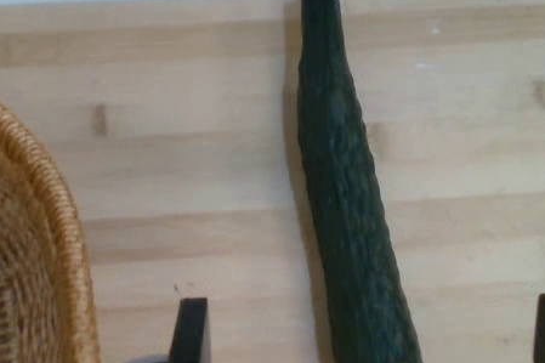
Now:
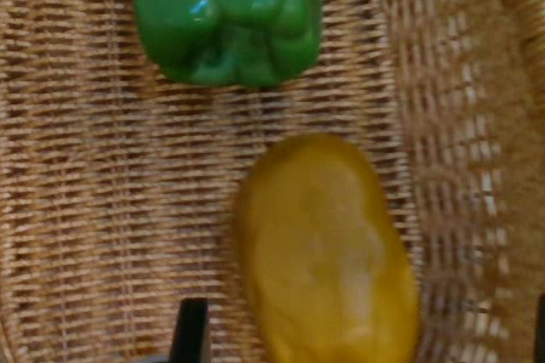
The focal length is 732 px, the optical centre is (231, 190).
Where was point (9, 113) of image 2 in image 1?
out of view
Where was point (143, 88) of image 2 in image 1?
out of view
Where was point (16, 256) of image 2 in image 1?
out of view
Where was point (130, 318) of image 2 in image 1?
out of view
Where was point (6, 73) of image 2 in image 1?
out of view
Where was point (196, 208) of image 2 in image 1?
out of view
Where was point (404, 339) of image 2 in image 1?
out of view
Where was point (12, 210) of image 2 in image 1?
out of view
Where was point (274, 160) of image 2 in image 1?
out of view
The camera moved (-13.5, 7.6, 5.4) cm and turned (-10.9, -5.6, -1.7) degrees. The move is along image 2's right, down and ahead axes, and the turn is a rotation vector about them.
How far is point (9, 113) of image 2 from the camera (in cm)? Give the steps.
In image 1: out of view, so can't triangulate
Estimated depth ≈ 32.1 cm
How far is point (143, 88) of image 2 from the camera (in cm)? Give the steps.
In image 1: out of view, so can't triangulate
Estimated depth ≈ 32.2 cm
